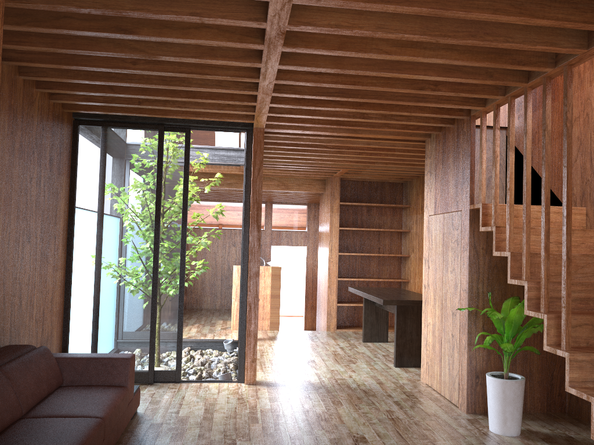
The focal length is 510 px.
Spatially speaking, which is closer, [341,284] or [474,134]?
[474,134]

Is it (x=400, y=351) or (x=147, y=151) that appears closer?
(x=147, y=151)

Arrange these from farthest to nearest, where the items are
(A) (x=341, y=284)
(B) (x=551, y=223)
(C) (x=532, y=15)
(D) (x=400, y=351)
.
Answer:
(A) (x=341, y=284), (D) (x=400, y=351), (B) (x=551, y=223), (C) (x=532, y=15)

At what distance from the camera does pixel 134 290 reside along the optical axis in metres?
4.49

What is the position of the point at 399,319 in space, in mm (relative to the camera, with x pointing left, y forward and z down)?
(-985, 5392, 988)

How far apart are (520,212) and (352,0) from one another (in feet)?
7.50

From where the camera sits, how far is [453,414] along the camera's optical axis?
3.89 m

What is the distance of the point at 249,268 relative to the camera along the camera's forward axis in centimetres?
459

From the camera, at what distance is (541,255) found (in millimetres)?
3069

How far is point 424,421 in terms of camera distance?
370 cm

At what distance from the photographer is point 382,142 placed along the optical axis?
5322mm

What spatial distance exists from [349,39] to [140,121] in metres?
2.42

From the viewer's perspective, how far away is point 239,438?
3275 mm

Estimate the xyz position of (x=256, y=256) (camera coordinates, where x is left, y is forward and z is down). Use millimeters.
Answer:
(436, 4604, 282)

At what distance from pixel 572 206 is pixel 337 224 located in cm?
398

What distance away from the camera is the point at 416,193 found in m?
7.64

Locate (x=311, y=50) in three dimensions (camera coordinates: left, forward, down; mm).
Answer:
(-34, 2782, -946)

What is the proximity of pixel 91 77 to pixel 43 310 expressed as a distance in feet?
5.96

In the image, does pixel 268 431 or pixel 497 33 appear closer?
pixel 497 33

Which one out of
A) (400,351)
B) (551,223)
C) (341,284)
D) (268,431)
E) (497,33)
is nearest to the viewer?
(497,33)

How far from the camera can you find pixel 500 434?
3.47 m

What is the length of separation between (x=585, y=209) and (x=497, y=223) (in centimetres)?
78

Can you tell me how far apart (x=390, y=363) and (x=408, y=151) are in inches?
91.3
